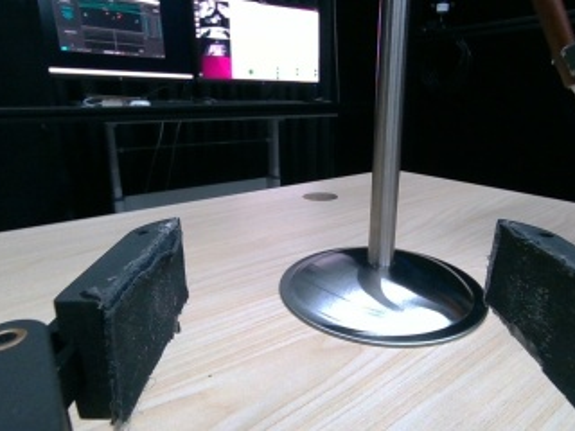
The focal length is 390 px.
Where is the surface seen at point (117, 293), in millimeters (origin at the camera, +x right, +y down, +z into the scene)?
(-27, 13, 64)

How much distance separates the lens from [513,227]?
0.090 m

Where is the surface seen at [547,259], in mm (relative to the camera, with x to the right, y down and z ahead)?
(54, 9, 78)

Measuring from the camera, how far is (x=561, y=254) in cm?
7.6

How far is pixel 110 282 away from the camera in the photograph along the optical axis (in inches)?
2.55

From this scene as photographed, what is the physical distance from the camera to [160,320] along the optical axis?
3.22 inches

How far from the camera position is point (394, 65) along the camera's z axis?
0.242m

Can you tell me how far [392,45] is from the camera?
239mm

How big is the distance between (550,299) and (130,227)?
41.2 centimetres

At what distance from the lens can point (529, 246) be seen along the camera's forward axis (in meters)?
0.083

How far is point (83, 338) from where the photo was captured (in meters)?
0.062

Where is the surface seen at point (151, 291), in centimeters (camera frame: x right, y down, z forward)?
(-2.6, 1.5, 7.7)

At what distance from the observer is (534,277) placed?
81mm
